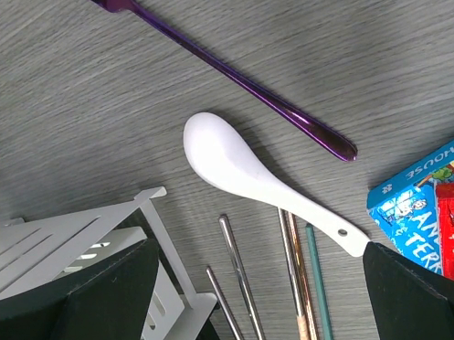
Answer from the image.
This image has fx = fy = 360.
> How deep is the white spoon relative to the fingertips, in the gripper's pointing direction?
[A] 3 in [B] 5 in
[A]
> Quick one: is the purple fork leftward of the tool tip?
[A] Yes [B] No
[A]
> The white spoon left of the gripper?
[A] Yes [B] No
[A]
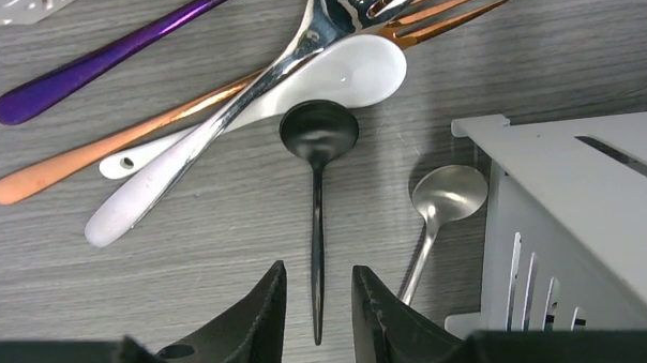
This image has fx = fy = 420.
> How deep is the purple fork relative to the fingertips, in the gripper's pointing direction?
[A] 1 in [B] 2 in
[B]
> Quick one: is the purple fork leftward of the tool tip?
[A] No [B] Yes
[B]
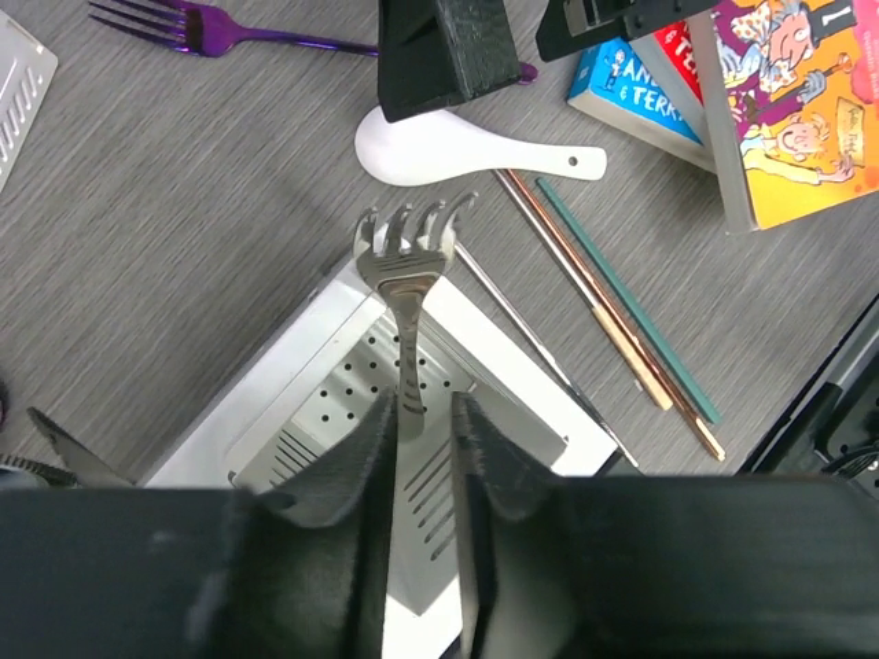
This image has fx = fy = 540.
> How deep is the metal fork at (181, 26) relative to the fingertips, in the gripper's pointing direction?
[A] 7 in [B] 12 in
[A]
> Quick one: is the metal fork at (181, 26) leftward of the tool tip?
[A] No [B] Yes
[B]
